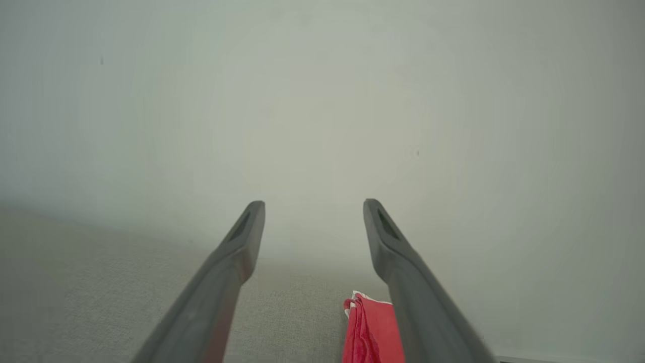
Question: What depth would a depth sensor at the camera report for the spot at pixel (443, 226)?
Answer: 501 millimetres

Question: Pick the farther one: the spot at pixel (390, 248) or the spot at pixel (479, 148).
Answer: the spot at pixel (479, 148)

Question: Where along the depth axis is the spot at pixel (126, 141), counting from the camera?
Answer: 461 millimetres

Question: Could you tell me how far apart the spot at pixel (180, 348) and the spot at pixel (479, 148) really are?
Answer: 519 millimetres

